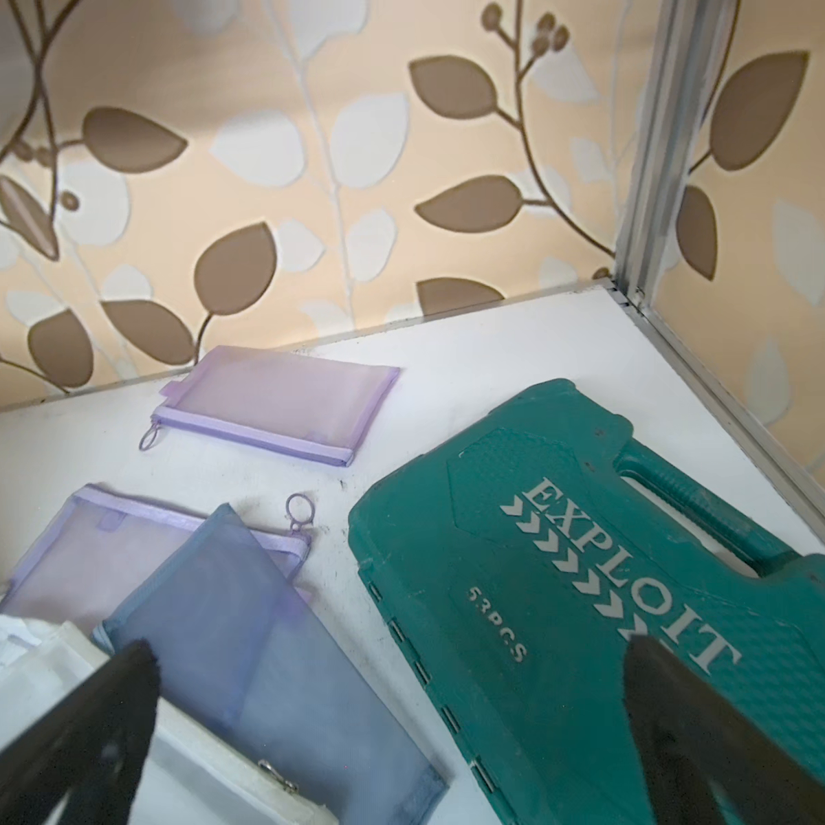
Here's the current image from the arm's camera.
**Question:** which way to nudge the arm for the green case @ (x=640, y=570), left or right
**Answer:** right

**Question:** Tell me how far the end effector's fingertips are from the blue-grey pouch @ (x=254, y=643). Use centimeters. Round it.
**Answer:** 22

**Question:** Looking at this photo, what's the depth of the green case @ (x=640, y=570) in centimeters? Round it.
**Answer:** 24

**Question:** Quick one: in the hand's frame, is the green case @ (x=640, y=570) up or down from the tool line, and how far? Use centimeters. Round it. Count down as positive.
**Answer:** 9

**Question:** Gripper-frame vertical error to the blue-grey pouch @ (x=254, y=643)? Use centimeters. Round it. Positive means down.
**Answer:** 16

